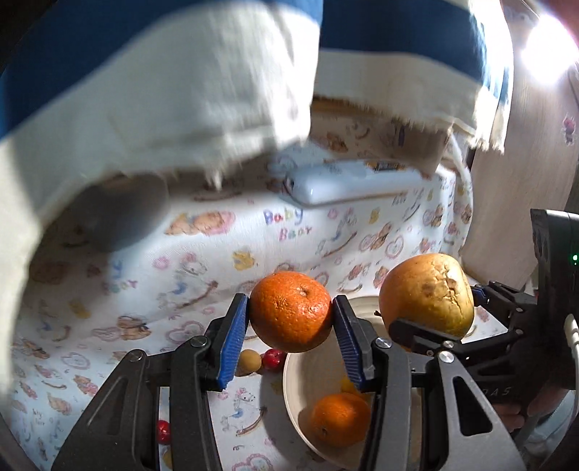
Input: How far off is the orange mandarin located at (291, 312) from whoever took this picture?
Output: 10.5 cm
Input: How far off is the baby-bear cloth located at (181, 290) from whoever took this picture?
Output: 13.8 cm
Input: How far off is the cream bowl located at (293, 380) from whoever took this picture?
Output: 16.9 cm
Input: How far off is the spot at pixel (279, 274) from whoever took this picture?
Output: 12.5 cm
Input: How far off is the spot at pixel (237, 409) from whoever took this picture?
Output: 16.0 cm
Input: How far off is the spot at pixel (431, 347) from whoever took this picture?
Output: 10.3 cm
Input: distance from camera to the spot at pixel (328, 112)?
Output: 27.2 cm
